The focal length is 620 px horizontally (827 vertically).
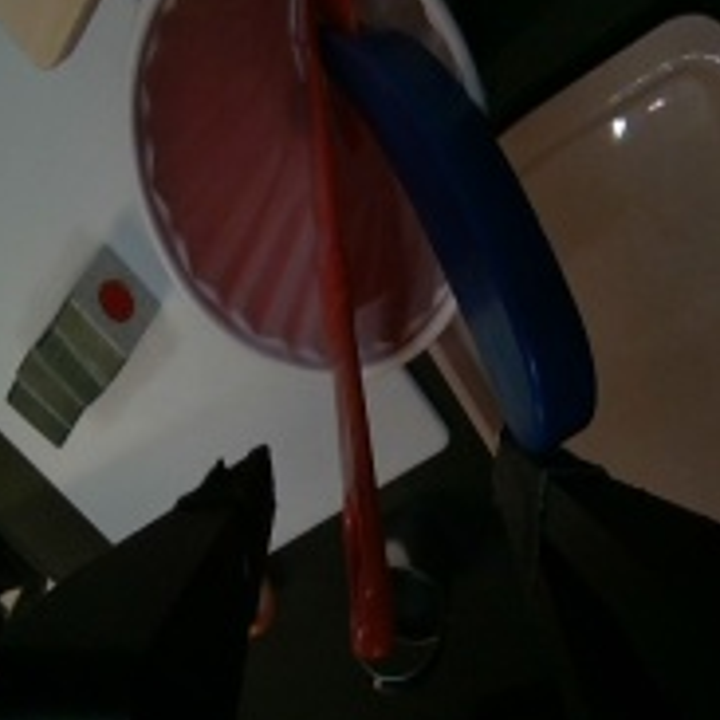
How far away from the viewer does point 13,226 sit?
35.4 centimetres

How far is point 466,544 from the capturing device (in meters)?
0.38

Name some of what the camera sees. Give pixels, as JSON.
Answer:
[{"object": "red knife", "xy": [340, 253]}, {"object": "blue knife", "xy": [466, 230]}]

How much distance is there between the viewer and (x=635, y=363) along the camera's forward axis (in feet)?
0.97

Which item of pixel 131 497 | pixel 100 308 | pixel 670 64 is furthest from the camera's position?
pixel 131 497

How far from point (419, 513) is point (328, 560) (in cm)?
8.2

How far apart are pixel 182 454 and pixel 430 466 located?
0.17 metres

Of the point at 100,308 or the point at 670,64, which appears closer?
the point at 670,64

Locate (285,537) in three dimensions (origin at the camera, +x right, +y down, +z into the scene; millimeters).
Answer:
(-52, 92, 422)

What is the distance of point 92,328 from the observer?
1.100 ft

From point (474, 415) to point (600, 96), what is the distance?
131mm

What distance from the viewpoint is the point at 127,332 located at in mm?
342

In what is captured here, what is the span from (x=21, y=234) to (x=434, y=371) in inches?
9.62

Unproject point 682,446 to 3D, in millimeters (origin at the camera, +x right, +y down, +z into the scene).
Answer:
(164, 33, 311)

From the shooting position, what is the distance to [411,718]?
497 mm

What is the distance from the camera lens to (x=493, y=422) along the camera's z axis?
12.82 inches

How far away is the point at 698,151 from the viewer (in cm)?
24.7

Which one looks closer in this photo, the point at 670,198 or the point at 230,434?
the point at 670,198
